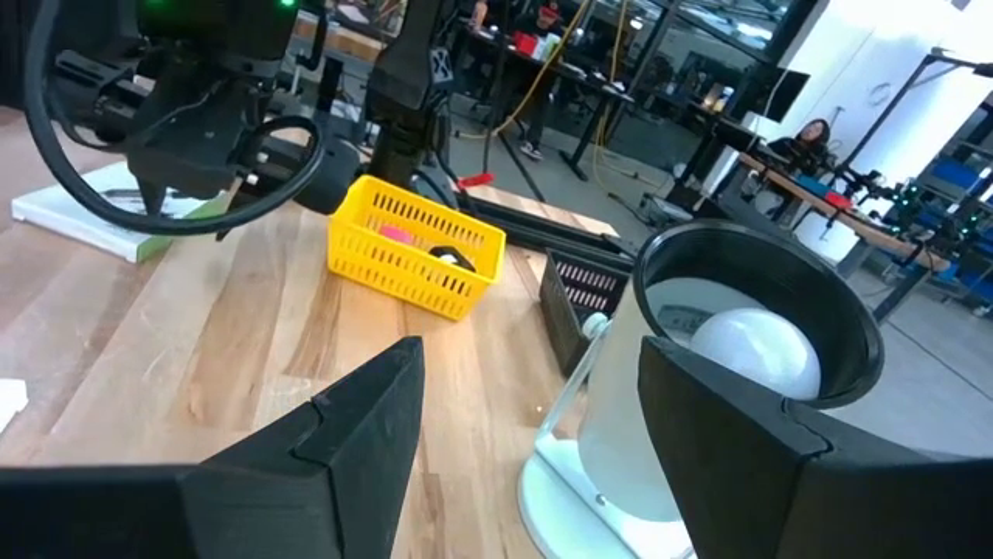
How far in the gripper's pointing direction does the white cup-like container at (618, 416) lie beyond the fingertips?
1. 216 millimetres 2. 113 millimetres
2
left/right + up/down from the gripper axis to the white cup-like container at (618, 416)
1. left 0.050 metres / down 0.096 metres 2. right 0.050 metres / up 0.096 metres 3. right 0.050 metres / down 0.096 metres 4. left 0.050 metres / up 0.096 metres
3
